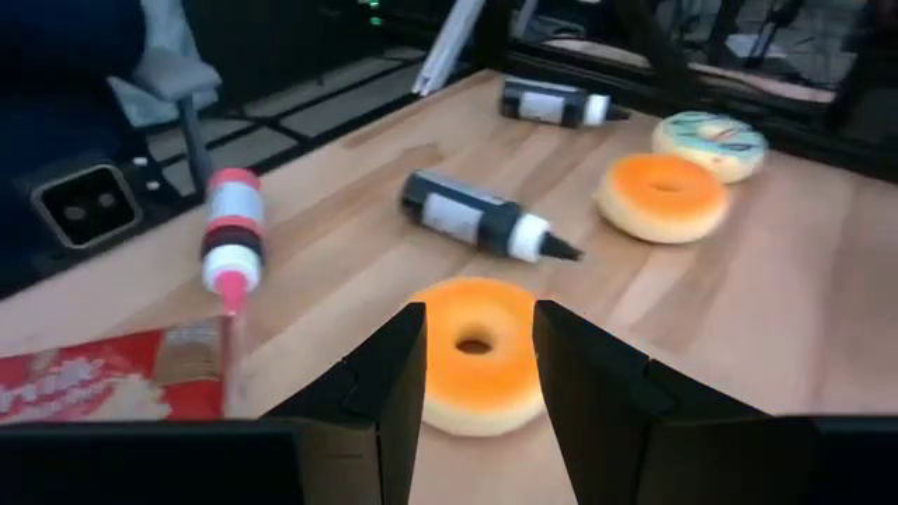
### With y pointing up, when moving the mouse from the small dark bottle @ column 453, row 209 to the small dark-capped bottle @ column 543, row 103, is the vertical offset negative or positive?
Positive

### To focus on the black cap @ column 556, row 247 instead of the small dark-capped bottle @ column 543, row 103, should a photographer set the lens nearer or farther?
Nearer

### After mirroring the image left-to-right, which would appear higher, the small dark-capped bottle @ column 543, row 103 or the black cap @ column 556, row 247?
The small dark-capped bottle

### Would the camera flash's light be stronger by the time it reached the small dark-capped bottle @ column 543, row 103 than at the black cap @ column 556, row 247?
No

